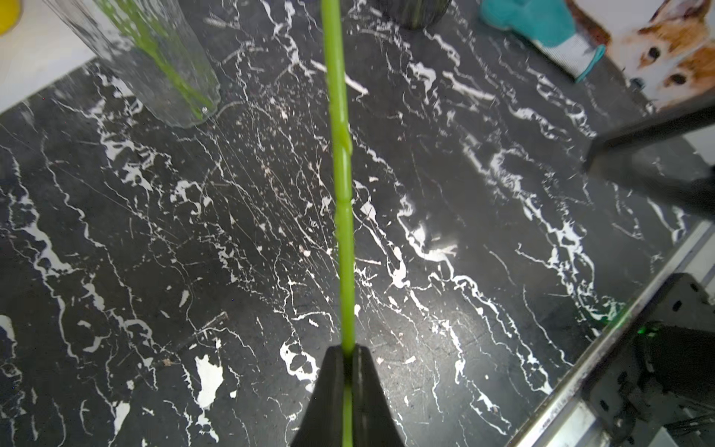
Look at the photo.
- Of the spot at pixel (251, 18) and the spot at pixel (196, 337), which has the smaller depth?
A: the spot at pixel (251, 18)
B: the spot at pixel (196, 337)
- B
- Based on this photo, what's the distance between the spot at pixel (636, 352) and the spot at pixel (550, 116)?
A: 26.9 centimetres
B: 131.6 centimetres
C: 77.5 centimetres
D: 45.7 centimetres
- A
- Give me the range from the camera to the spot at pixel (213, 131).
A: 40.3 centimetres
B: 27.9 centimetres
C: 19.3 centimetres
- B
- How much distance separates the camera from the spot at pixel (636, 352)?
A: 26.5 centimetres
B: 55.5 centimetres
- A
